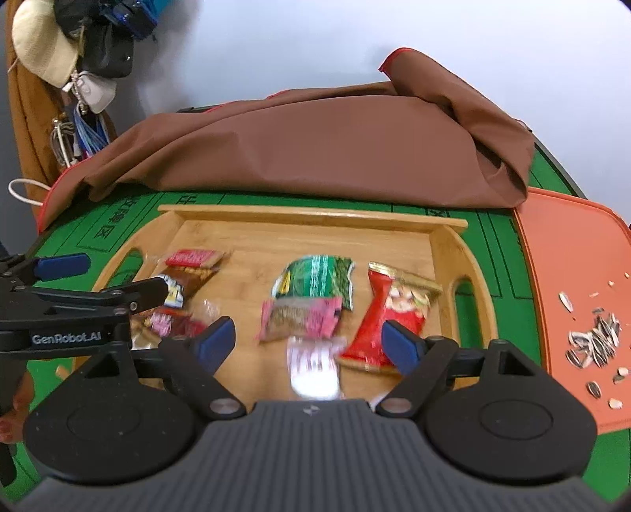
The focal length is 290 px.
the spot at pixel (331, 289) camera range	23.4cm
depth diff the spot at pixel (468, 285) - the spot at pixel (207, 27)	-40.0cm
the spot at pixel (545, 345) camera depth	19.1cm
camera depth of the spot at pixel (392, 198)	34.3cm
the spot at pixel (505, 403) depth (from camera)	4.9cm
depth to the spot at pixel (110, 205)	42.2cm
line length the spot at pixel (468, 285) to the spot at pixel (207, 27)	93.9cm
